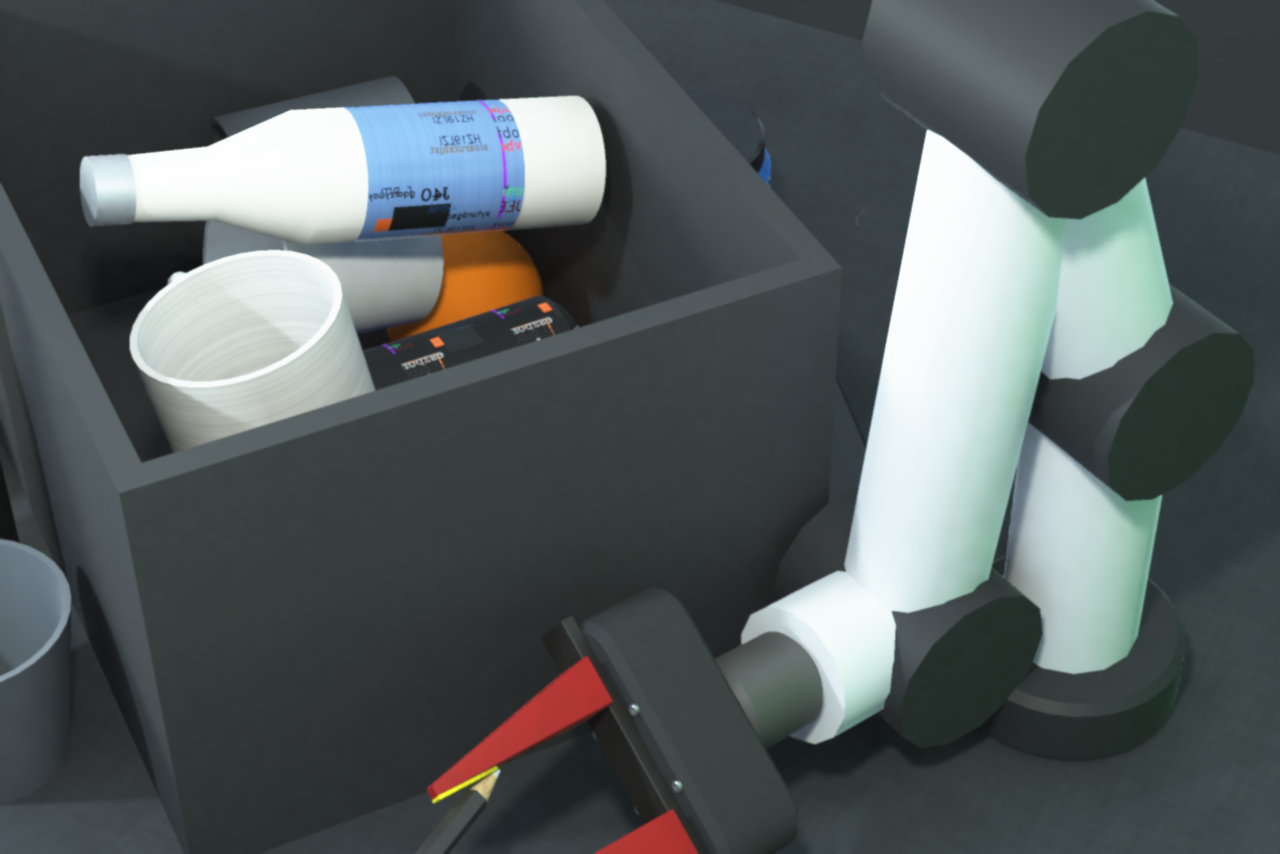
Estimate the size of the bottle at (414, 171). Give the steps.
Physical size: about 23.5 cm
Edges: (80, 190), (604, 161)
Apparent size = sqrt((604 - 80)^2 + (190 - 161)^2) = 525 px
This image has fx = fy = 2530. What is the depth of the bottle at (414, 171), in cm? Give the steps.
Distance from the camera = focal length * physical size / apparent size = 2530 * 23.5 / 525 = 113.2 cm
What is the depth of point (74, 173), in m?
1.292
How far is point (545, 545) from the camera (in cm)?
103.6
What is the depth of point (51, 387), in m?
1.010
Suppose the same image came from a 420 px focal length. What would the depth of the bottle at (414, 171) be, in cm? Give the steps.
Distance from the camera = focal length * physical size / apparent size = 420 * 23.5 / 525 = 18.8 cm
